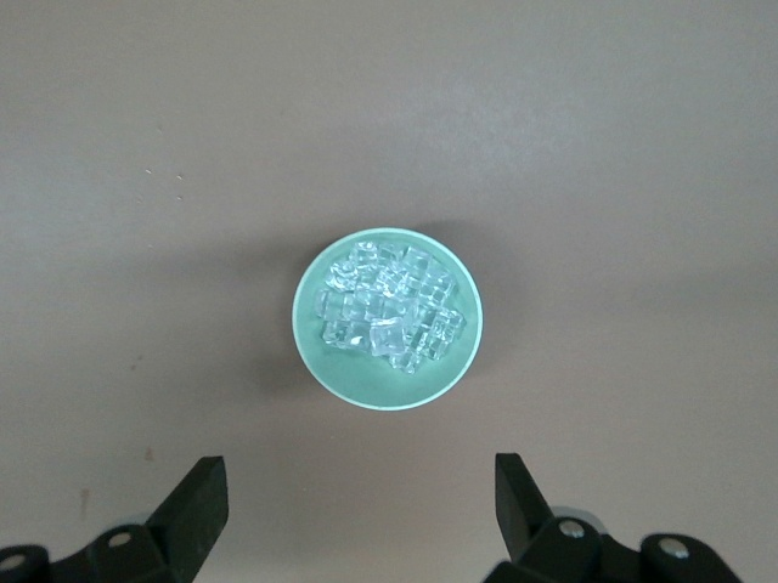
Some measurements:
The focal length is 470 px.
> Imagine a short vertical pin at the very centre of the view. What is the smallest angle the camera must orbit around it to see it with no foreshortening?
77 deg
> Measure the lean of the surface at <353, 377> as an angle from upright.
51 deg
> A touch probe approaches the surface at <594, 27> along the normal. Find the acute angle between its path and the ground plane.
90 deg
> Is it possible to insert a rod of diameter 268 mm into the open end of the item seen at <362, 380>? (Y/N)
N
